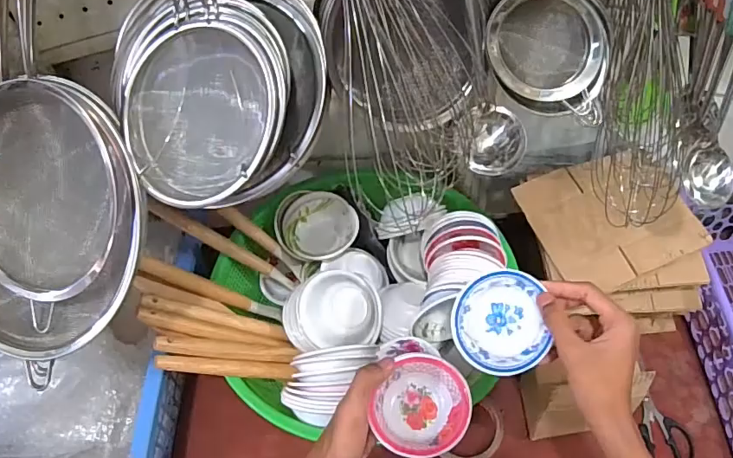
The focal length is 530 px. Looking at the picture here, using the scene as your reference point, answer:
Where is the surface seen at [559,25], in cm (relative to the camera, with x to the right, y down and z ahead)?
(16.0, -17.8, 41.1)

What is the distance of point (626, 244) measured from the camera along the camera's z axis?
1.802ft

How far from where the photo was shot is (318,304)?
0.521m

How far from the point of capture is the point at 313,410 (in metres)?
0.494

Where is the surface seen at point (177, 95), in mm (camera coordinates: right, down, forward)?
(-135, -100, 361)

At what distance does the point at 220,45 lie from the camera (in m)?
0.342

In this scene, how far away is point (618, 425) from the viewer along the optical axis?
1.196 feet

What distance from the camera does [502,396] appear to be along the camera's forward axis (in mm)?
630

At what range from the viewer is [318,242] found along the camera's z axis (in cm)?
68.7

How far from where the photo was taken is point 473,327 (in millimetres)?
450

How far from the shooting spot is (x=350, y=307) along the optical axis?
530mm
